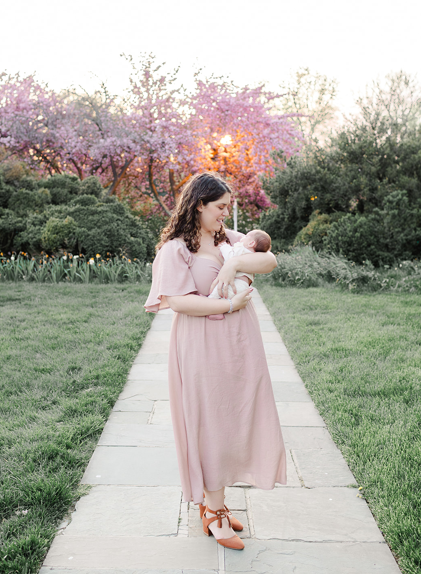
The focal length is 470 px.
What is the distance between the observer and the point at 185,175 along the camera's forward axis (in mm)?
15531

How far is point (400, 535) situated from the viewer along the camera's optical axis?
2.08 metres

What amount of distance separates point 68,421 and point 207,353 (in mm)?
1628

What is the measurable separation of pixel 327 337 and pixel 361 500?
8.92 ft

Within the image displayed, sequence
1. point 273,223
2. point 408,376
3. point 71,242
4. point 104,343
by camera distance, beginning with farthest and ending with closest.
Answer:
point 273,223 > point 71,242 > point 104,343 > point 408,376

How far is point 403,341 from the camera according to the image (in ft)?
15.7

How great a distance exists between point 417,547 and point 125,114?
1355cm

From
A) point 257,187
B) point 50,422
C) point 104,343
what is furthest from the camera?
point 257,187

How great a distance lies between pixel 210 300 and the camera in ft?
6.17

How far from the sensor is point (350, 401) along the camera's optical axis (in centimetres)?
346

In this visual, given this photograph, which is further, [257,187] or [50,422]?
[257,187]

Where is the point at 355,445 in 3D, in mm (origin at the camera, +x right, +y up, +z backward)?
(877, -957, -2850)

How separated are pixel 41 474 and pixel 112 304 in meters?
4.21

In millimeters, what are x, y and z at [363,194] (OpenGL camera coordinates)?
(3111, 1876, -9486)

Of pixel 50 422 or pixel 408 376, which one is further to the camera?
pixel 408 376

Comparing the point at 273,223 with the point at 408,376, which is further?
the point at 273,223

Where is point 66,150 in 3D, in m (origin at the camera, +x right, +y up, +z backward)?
(-3.83, 3.64, -12.38)

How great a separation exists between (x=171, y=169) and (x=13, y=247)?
6.70m

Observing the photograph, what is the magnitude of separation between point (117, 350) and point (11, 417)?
1549mm

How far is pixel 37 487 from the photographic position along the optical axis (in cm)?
238

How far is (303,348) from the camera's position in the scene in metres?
4.74

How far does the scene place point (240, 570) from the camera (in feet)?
6.31

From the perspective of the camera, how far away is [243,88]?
47.9 ft
